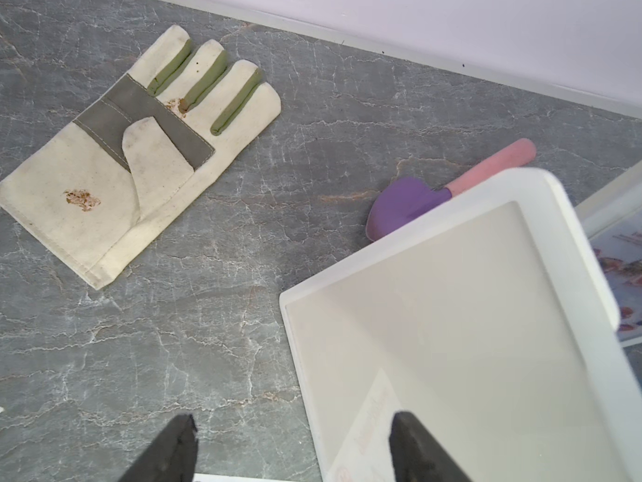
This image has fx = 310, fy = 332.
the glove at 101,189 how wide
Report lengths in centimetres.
Roughly 13.6 centimetres
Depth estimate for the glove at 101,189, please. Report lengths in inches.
Roughly 11.4 inches
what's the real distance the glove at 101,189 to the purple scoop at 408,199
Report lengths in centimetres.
Roughly 30.3 centimetres
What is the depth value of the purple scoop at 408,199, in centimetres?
Roughly 33.2 centimetres
